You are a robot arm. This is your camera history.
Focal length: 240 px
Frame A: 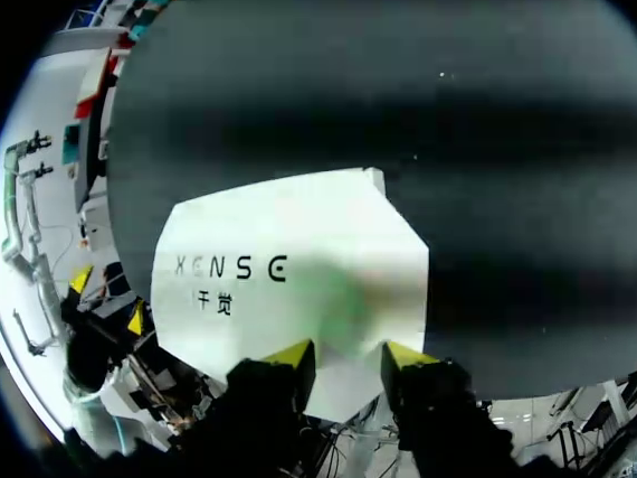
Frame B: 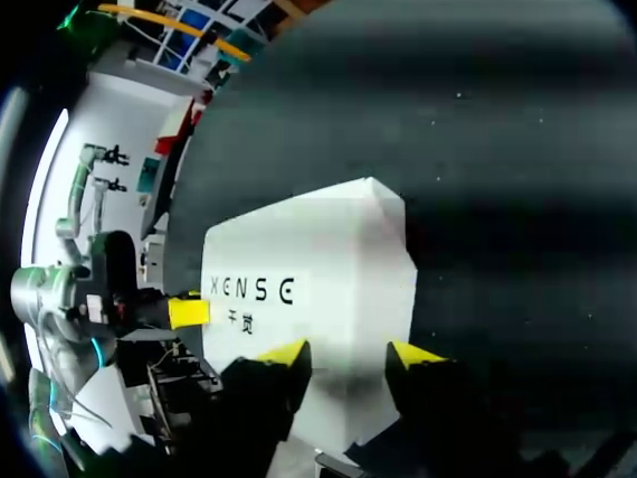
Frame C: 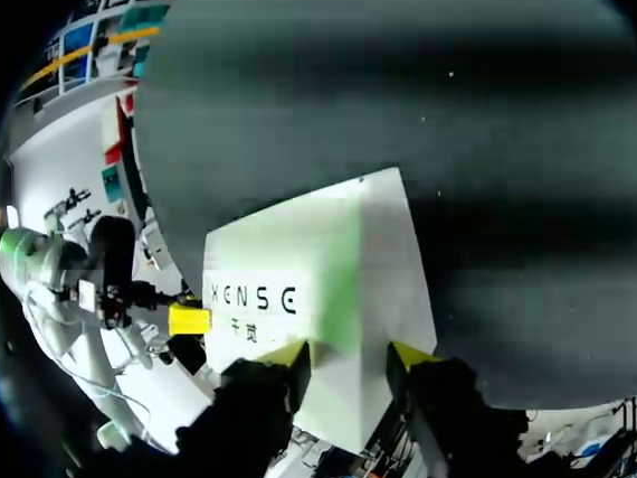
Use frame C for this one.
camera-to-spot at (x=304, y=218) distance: 120 millimeters
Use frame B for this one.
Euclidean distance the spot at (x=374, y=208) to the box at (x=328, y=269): 39 millimeters
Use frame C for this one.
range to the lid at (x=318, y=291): 107 millimeters
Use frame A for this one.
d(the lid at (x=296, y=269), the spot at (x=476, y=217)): 125 millimeters
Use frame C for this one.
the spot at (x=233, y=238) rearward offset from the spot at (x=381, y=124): 53 millimeters
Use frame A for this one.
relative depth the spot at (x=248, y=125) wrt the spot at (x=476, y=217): 62 millimeters
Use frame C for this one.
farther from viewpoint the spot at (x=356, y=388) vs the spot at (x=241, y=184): the spot at (x=241, y=184)
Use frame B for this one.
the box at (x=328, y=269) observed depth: 118 millimeters
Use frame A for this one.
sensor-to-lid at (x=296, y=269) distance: 128 millimeters
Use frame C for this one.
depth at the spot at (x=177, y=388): 2273 millimeters
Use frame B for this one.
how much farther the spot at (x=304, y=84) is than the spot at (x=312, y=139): 36 millimeters
